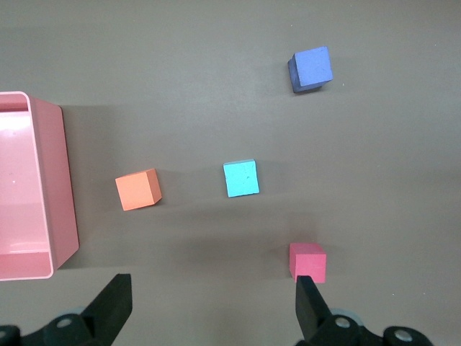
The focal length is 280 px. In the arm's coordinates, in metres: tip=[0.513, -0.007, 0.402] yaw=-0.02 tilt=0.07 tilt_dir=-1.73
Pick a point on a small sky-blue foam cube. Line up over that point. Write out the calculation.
Small sky-blue foam cube: at (240, 174)
Going straight down, the gripper lands at: (228, 181)
Gap right in the image ≈ 0.022 m
Gap up in the image ≈ 0.011 m
Image right, in the arm's axes = (cos(yaw), sin(yaw)) = (cos(-0.02), sin(-0.02)) = (1.000, -0.020)
Image up, in the arm's axes = (-sin(yaw), cos(yaw)) = (0.020, 1.000)
Move = gap right · image right + gap up · image up = 0.022 · (1.000, -0.020) + 0.011 · (0.020, 1.000) = (0.022, 0.011) m
New position = tip + move = (0.513, -0.007) + (0.022, 0.011) = (0.535, 0.004) m
Length of the move = √(0.022² + 0.011²) = 0.025 m
Lined up to begin with (within 0.02 m)? 0.025 ≥ 0.02, so no
